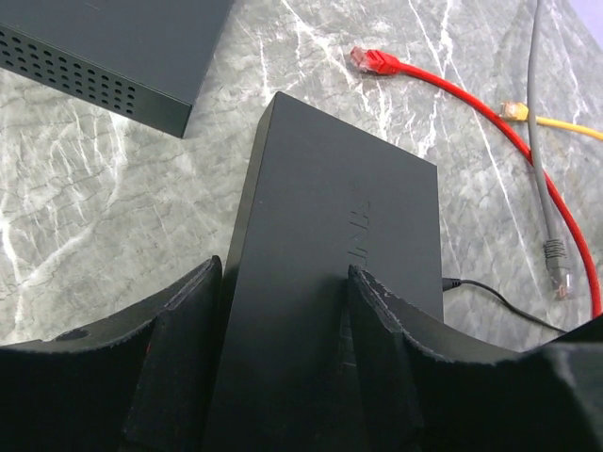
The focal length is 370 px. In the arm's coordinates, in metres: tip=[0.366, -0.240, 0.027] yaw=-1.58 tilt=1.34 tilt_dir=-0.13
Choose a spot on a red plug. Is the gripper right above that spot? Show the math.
Red plug: pixel (378, 61)
Going straight down, the gripper lands at: (285, 272)
Gap right in the picture: about 0.064 m
Gap up in the picture: about 0.157 m
Picture right, in the arm's axes = (cos(yaw), sin(yaw)) = (cos(-1.58), sin(-1.58)) = (-0.009, -1.000)
Picture up, in the arm's axes = (-sin(yaw), cos(yaw)) = (1.000, -0.009)
Move = gap right * picture right + gap up * picture up = 0.064 * (-0.009, -1.000) + 0.157 * (1.000, -0.009) = (0.156, -0.065) m
Goal = tip + move = (0.366, -0.240) + (0.156, -0.065) = (0.522, -0.305) m
Distance to move = sqrt(0.156^2 + (-0.065)^2) = 0.169 m
Lined up (within 0.02 m)? 0.169 >= 0.02, so no
